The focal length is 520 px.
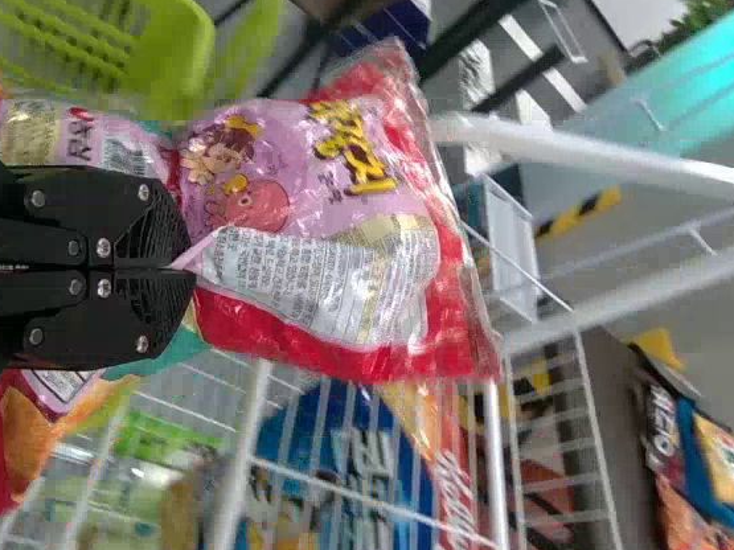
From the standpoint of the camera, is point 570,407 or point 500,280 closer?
point 570,407

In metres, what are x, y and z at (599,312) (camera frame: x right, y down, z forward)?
(0.205, 0.033, 0.458)

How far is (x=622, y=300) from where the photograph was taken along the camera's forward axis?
1.464ft

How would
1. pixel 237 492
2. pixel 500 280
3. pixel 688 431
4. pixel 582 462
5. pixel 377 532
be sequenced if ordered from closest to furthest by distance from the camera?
pixel 237 492, pixel 377 532, pixel 582 462, pixel 688 431, pixel 500 280

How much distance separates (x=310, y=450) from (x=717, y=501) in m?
1.109

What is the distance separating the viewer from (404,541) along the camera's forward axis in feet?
1.308

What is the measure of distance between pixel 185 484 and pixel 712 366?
4.849 ft

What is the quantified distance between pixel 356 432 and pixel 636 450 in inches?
37.23

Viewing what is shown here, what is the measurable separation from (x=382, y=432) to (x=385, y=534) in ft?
0.251

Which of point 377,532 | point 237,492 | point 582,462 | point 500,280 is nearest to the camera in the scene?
point 237,492

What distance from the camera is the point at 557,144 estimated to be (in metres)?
0.328

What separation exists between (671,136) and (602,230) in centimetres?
37.6

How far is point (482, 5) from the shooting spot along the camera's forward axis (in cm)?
167.6

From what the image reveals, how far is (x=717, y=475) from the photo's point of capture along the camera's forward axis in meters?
1.126

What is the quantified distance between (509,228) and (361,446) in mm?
1531

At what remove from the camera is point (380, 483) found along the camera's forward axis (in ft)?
1.375

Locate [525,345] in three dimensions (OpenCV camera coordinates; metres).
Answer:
(0.154, 0.069, 0.507)

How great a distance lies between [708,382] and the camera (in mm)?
1517

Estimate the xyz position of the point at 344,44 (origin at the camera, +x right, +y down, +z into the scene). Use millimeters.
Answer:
(-107, -1094, 2437)

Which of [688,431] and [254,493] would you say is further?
[688,431]

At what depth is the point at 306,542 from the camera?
0.411 metres

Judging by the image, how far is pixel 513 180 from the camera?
2.318 metres

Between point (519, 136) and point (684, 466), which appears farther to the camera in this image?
point (684, 466)
